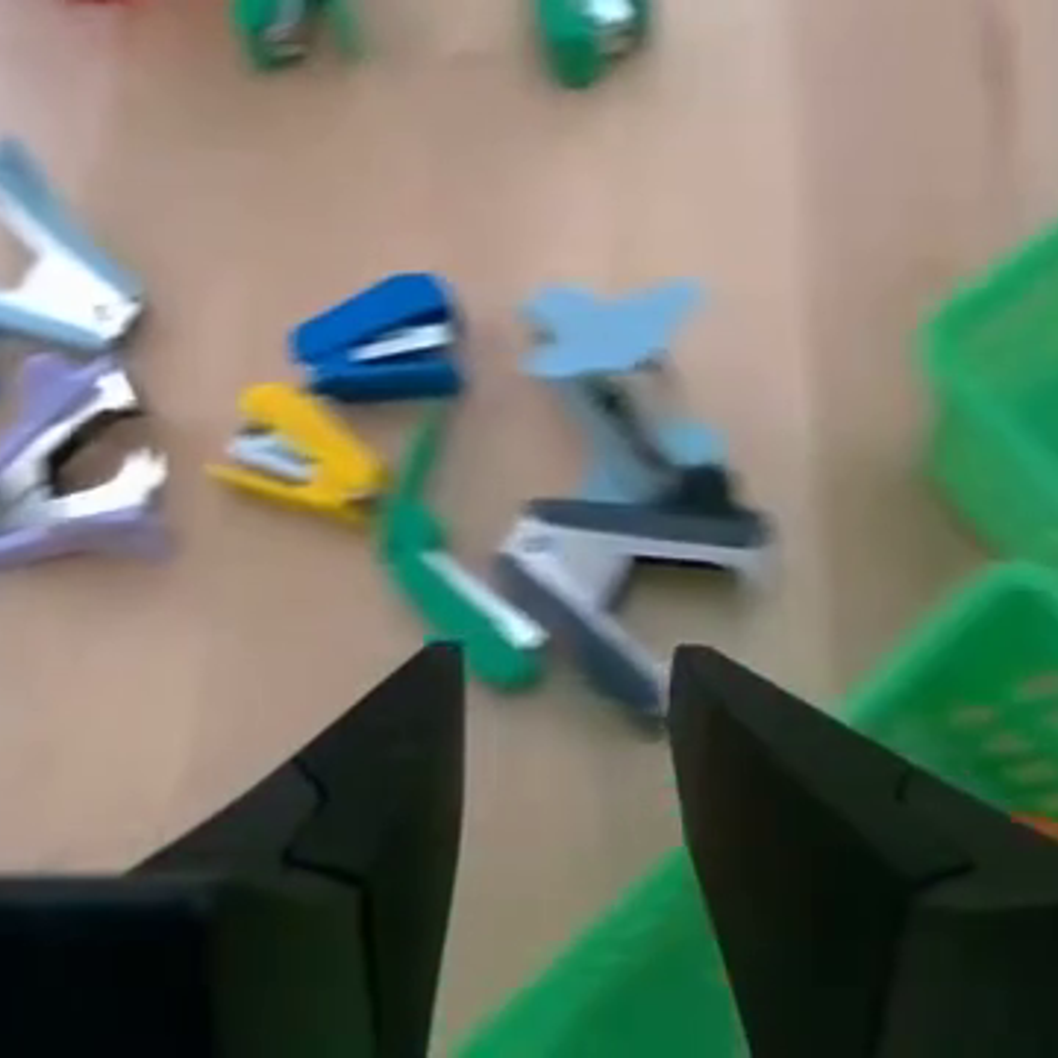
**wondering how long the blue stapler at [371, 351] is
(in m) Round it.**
0.04 meters

